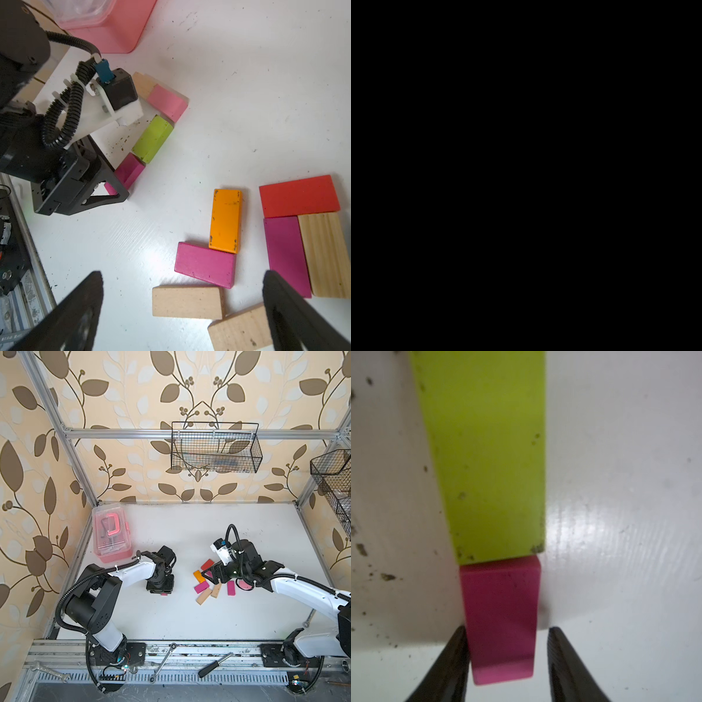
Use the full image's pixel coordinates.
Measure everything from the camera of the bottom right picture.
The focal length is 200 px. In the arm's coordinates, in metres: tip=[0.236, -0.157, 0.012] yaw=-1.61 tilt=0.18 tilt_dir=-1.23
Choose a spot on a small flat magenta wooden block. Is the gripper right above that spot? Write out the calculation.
Small flat magenta wooden block: pixel (500, 609)
Where the gripper would land: (510, 636)
Gap right in the image ~ -0.006 m
Gap up in the image ~ 0.029 m
Image right, in the arm's axes = (cos(yaw), sin(yaw)) = (cos(-1.61), sin(-1.61)) = (-0.039, -0.999)
Image up, in the arm's axes = (-sin(yaw), cos(yaw)) = (0.999, -0.039)
Move = gap right * image right + gap up * image up = -0.006 * (-0.039, -0.999) + 0.029 * (0.999, -0.039) = (0.029, 0.005) m
New position = tip + move = (0.236, -0.157) + (0.029, 0.005) = (0.265, -0.152) m
Distance to move = sqrt(0.029**2 + 0.005**2) = 0.029 m
Lined up (within 0.02 m)? 0.029 >= 0.02, so no
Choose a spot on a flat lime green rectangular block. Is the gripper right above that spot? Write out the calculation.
Flat lime green rectangular block: pixel (485, 457)
Where the gripper would land: (510, 636)
Gap right in the image ~ -0.009 m
Gap up in the image ~ 0.080 m
Image right, in the arm's axes = (cos(yaw), sin(yaw)) = (cos(-1.61), sin(-1.61)) = (-0.039, -0.999)
Image up, in the arm's axes = (-sin(yaw), cos(yaw)) = (0.999, -0.039)
Move = gap right * image right + gap up * image up = -0.009 * (-0.039, -0.999) + 0.080 * (0.999, -0.039) = (0.080, 0.006) m
New position = tip + move = (0.236, -0.157) + (0.080, 0.006) = (0.316, -0.151) m
Distance to move = sqrt(0.080**2 + 0.006**2) = 0.080 m
Lined up (within 0.02 m)? 0.080 >= 0.02, so no
